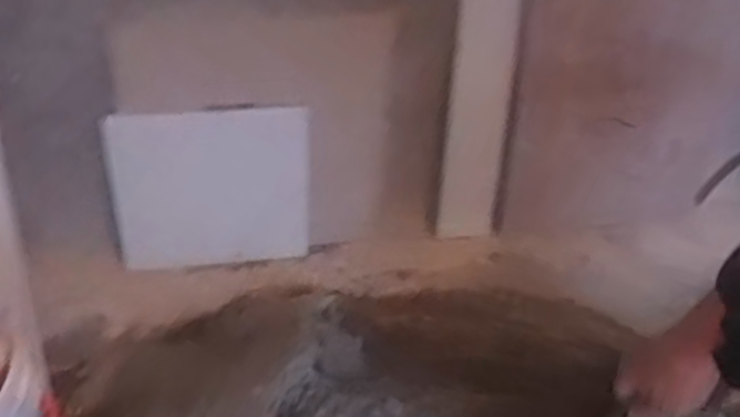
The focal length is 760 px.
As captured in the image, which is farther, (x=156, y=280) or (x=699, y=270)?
(x=699, y=270)

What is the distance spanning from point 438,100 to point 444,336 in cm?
36.5

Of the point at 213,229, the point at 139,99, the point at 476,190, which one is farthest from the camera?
the point at 476,190

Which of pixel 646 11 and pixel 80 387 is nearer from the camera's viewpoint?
pixel 80 387

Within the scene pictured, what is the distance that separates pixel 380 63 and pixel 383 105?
0.240 feet

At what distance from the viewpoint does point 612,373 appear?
42.31 inches

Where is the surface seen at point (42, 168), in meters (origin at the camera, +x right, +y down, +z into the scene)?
(-0.437, -0.054, 1.011)

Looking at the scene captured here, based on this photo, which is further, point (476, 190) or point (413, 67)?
point (476, 190)

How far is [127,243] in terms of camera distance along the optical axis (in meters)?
1.107

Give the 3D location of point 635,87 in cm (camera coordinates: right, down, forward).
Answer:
(39.2, -17.9, 112.1)

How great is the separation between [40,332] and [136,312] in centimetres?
13.4

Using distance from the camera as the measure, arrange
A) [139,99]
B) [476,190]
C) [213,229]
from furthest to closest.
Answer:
[476,190] > [213,229] > [139,99]

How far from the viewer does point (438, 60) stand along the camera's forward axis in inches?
44.66

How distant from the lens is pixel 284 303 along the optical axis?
1182mm

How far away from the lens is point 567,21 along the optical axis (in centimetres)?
112.3

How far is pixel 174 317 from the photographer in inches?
45.69

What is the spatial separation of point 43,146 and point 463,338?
658 mm

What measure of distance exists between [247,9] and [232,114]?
0.504 ft

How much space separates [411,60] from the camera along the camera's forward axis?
1.124m

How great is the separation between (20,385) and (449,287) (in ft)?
2.178

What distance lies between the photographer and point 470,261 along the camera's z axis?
4.070 feet

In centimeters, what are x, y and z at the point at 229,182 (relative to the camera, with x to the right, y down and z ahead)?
(-20.9, -3.9, 113.2)

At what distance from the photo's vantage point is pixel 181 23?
99.8cm
